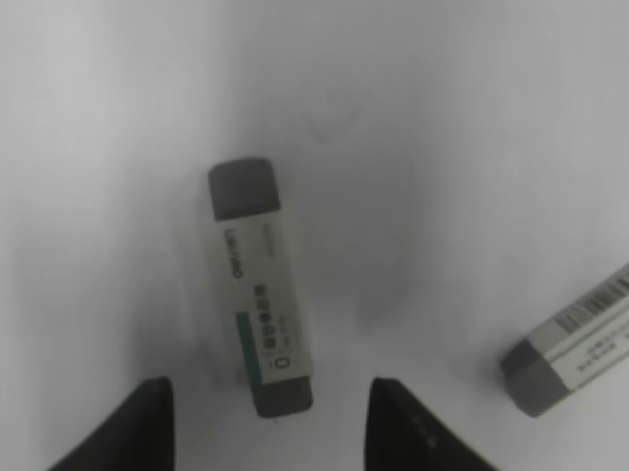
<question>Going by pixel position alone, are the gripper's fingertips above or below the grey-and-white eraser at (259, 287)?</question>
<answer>Below.</answer>
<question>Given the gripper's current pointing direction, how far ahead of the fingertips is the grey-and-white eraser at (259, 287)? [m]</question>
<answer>0.027 m.</answer>
